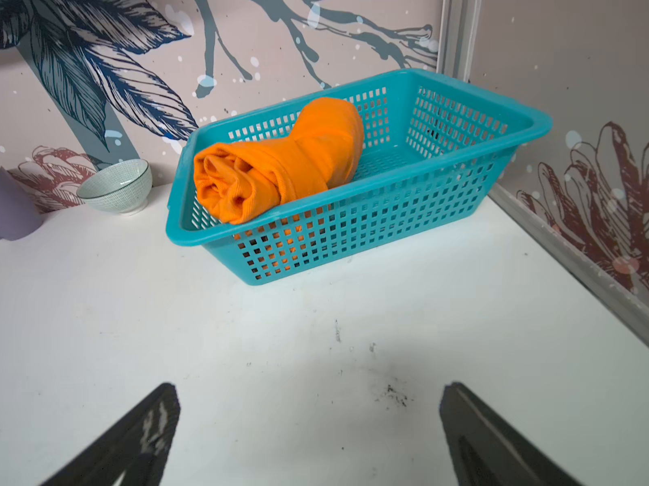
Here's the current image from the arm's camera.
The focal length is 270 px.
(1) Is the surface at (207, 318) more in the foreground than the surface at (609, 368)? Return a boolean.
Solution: False
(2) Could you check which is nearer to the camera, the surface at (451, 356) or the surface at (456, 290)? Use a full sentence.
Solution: Of the surface at (451, 356) and the surface at (456, 290), nearest the camera position is the surface at (451, 356).
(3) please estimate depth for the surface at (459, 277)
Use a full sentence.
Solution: From where the picture was taken, the surface at (459, 277) is about 28.5 cm away.
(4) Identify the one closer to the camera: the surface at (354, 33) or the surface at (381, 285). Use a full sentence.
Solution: Between the surface at (354, 33) and the surface at (381, 285), the lens is nearest to the surface at (381, 285).
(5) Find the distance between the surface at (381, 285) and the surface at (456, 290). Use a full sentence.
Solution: The real-world distance between the surface at (381, 285) and the surface at (456, 290) is approximately 6.9 cm.
